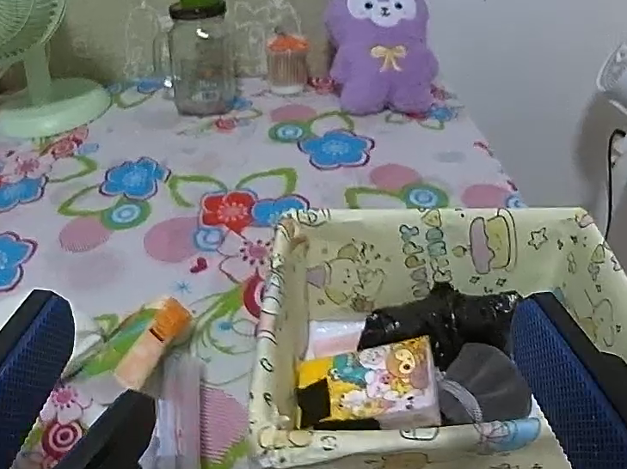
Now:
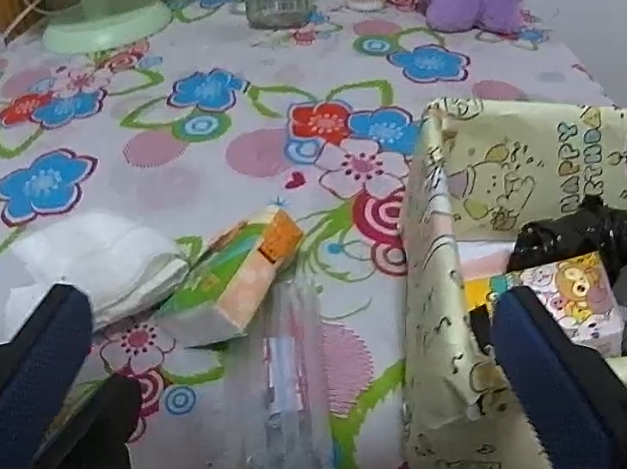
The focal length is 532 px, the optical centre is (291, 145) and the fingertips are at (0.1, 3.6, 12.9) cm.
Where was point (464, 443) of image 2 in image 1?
out of view
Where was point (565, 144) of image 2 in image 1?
[408, 242]
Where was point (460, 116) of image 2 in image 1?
[310, 224]
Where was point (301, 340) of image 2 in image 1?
[182, 402]
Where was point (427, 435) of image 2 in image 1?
out of view
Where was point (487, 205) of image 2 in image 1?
[345, 293]
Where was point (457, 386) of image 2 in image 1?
[252, 442]
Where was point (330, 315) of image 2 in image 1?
[214, 381]
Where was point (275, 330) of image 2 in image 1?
[163, 393]
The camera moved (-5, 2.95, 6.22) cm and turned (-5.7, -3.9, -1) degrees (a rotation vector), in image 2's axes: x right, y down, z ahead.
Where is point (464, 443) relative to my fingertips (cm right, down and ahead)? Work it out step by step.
Same point in image 1: out of view, so can't triangulate
Estimated depth ≈ 14.3 cm
Right of the camera ≈ 5.5 cm
Down from the camera ≈ 9.5 cm
From the fingertips = (right, down, depth) - fingertips = (5.5, 9.5, 14.3) - (0.1, 3.6, 12.9) = (5.4, 5.9, 1.4) cm
Would the fingertips close on that exact spot? no
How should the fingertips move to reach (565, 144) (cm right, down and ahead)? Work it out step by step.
Same point in image 1: (408, 242)
Lens distortion: too large to triangulate
Estimated depth ≈ 24.6 cm
Right of the camera ≈ 14.0 cm
Down from the camera ≈ -0.1 cm
From the fingertips = (right, down, depth) - fingertips = (14.0, -0.1, 24.6) - (0.1, 3.6, 12.9) = (13.9, -3.7, 11.7) cm
Would the fingertips close on that exact spot? no
